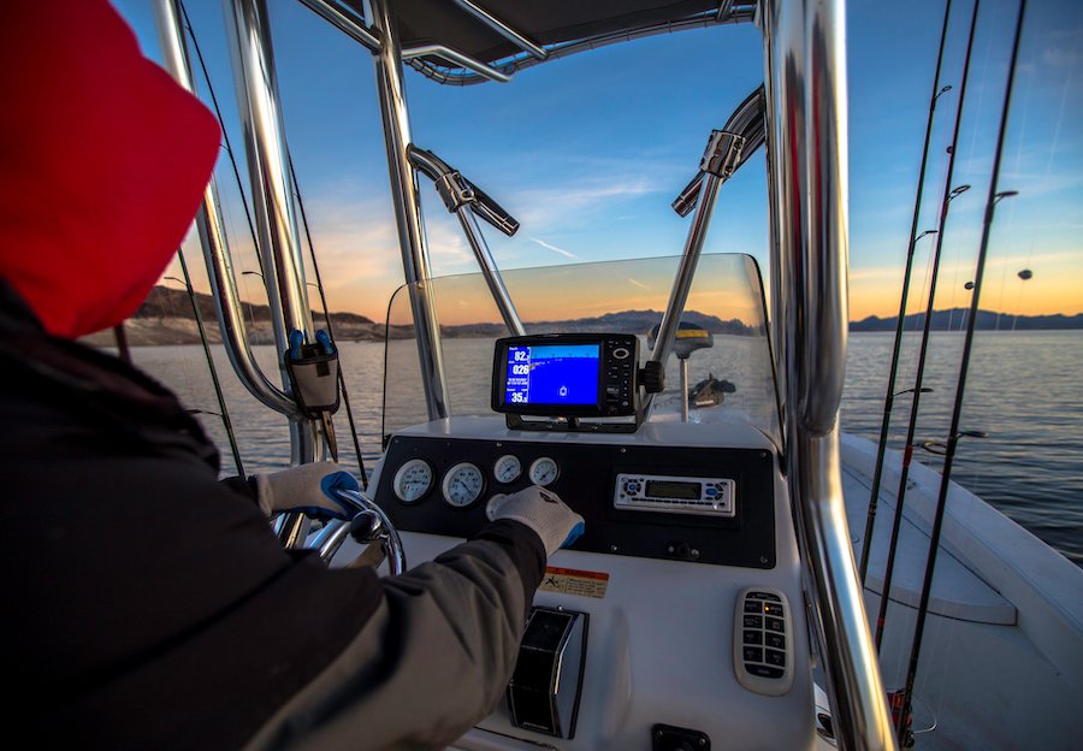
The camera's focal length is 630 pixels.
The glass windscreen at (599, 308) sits 120.4 cm from the camera.
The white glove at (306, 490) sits 90.2 cm from the camera.
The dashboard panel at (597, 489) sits 101.7 cm from the camera.
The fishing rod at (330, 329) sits 148.7 cm from the camera.
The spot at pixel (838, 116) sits 68.0 cm from the camera.
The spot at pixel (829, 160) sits 68.7 cm from the camera.
